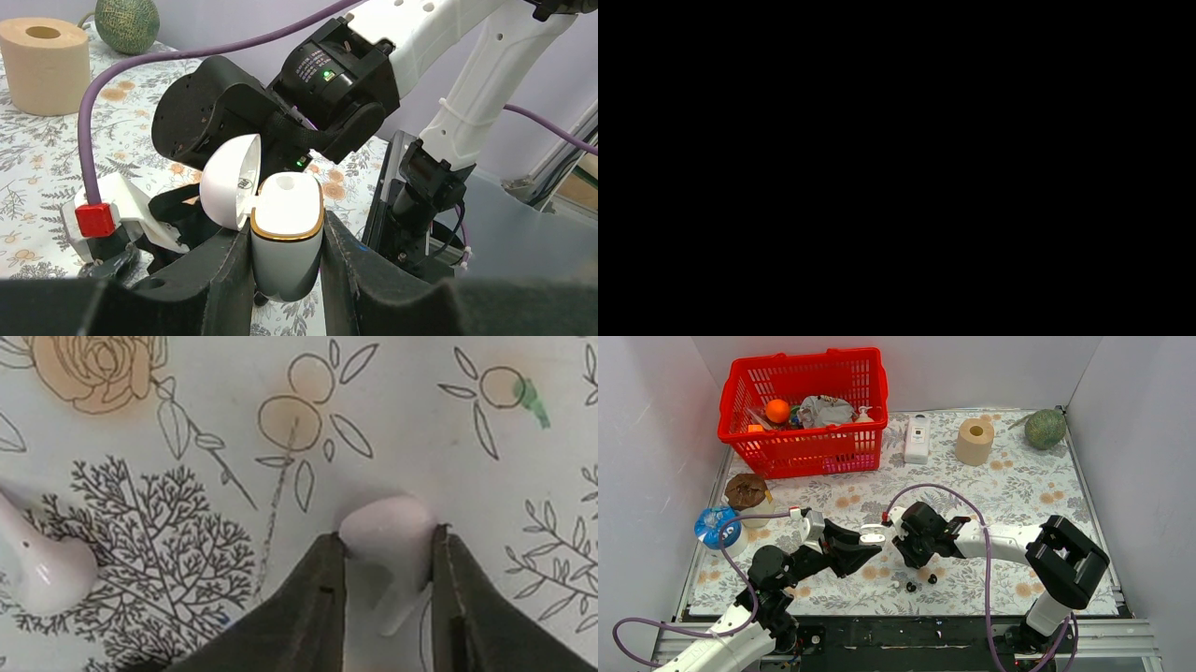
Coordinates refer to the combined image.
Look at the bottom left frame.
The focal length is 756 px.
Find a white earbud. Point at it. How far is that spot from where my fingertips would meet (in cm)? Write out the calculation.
Where the fingertips would meet: pixel (389, 551), depth ≈ 14.9 cm
White earbud: pixel (393, 529), depth ≈ 14.9 cm
Ahead = object depth − fingertip depth = 14.9 − 14.9 = 0.0 cm
Right of the fingertips ≈ 0.1 cm
Down from the fingertips ≈ -0.4 cm
Distance = √(ahead² + right² + down²) = √(0.0² + 0.1² + (-0.4)²) = 0.4 cm
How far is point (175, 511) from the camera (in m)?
0.158
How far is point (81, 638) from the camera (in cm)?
17.1
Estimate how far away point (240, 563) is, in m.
0.160
